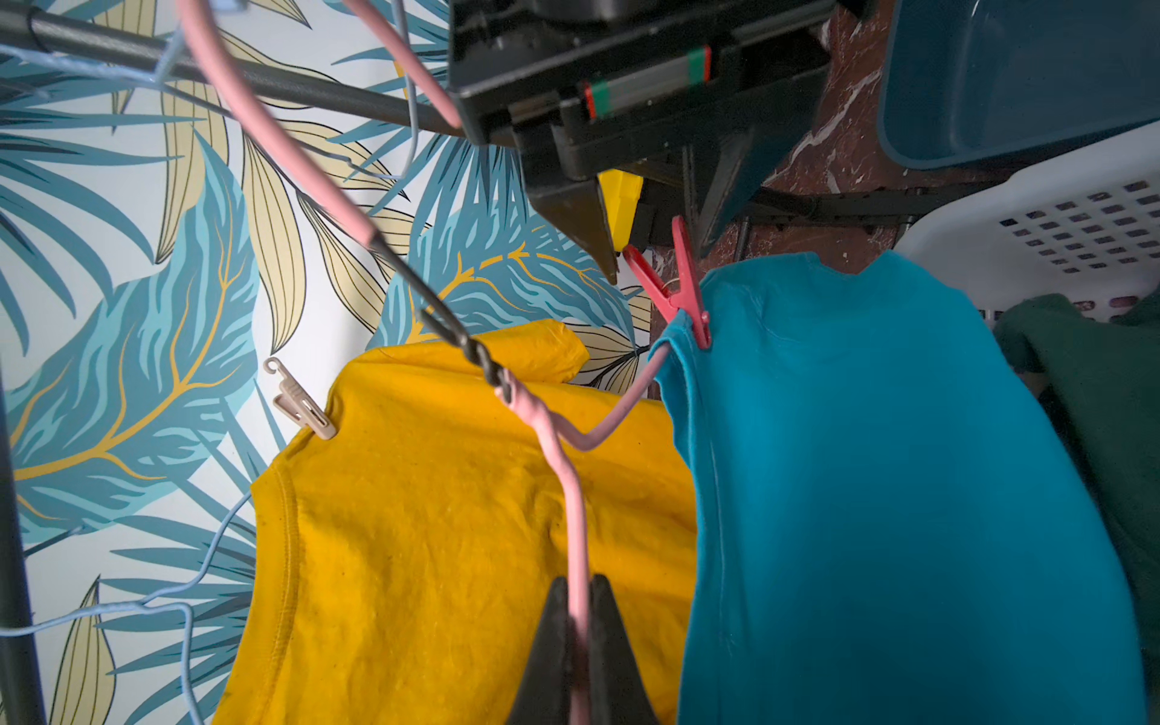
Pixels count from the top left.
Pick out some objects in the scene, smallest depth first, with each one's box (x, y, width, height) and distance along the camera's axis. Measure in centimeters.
yellow shirt: [214, 321, 482, 404]; 31.5 cm
beige clothespin: [263, 357, 74, 83]; 34.5 cm

